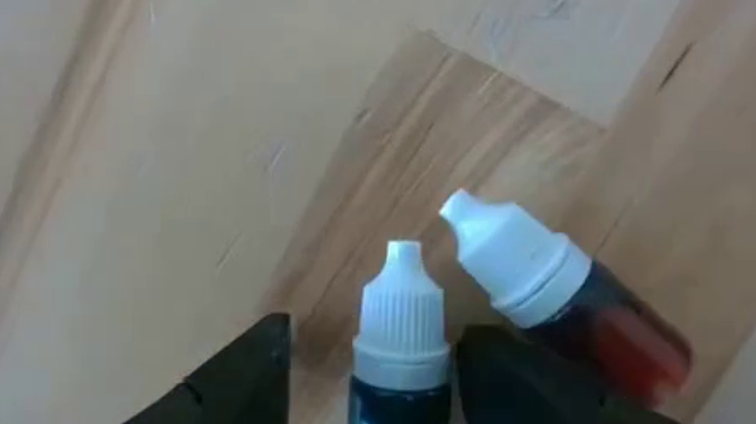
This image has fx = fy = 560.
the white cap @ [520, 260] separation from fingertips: 3.2 cm
